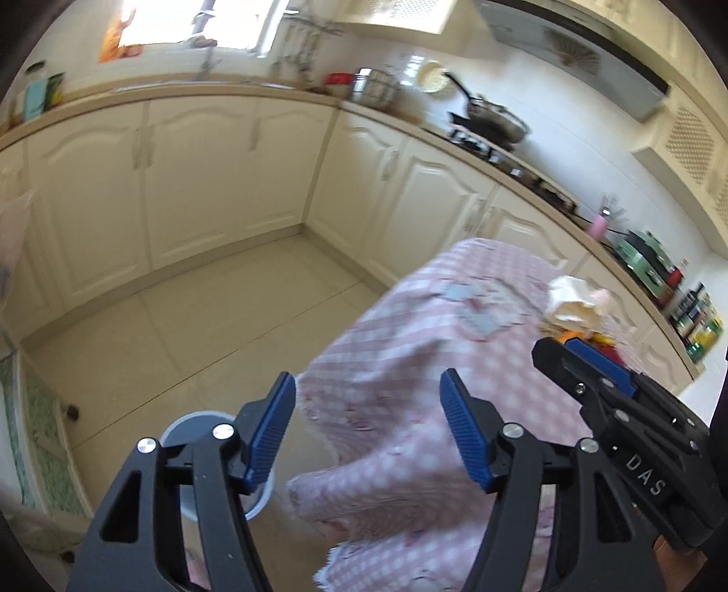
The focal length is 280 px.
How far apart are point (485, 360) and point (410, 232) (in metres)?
1.00

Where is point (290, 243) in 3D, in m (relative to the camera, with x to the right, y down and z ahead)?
(-0.409, -0.331, 1.458)

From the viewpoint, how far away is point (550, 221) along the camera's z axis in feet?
2.55

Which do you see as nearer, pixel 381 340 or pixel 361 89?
pixel 381 340

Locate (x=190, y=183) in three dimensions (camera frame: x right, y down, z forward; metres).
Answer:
(-0.636, -0.437, 0.796)

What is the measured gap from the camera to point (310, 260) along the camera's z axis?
140.6cm

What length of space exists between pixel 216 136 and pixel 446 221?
919mm

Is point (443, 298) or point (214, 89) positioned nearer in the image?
point (443, 298)

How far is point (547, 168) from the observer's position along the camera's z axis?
1.10 metres

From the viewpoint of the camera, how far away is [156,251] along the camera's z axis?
847mm

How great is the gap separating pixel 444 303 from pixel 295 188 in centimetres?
123.6

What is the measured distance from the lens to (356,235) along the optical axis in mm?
1313

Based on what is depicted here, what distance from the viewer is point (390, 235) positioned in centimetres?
120.2

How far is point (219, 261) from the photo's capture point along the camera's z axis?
1.17 metres

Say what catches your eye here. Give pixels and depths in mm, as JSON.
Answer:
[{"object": "pink checked cloth", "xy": [410, 364], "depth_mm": 260}, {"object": "small pale bin", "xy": [196, 424], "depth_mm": 476}]

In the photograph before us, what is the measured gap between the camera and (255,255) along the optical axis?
129.1cm

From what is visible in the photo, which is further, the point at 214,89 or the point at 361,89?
the point at 361,89

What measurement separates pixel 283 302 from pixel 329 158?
0.73m
